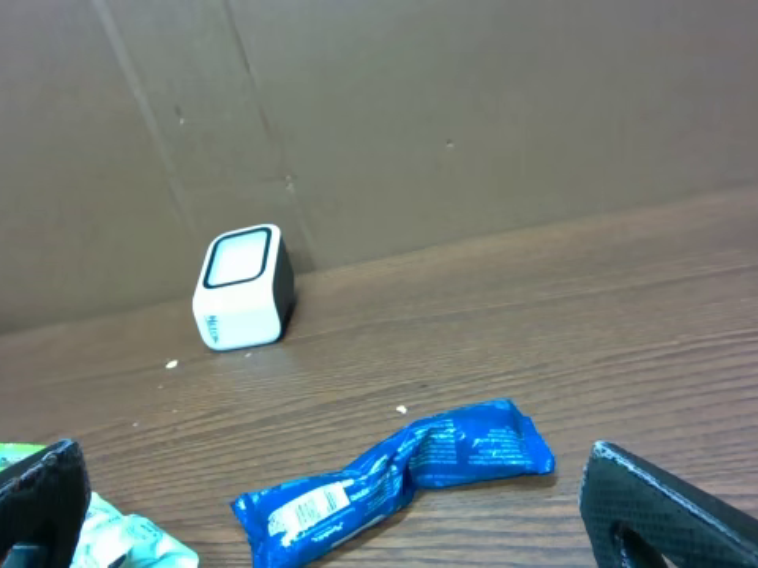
Query: When the green packet at [123, 541] is moved to the blue packet at [474, 444], does it go right or left in the photo?
Result: right
Query: In screen terms, is the blue packet at [474, 444] up or down from the green packet at [123, 541]?
Result: up
Query: Would advancing the gripper 200 mm along its pointing direction carry the fingertips beyond the point level with the green packet at [123, 541]?
Result: yes
Query: Determine whether a 67 mm forward translation of the gripper leaves the fingertips short of the point level with the blue packet at [474, 444].
Result: yes
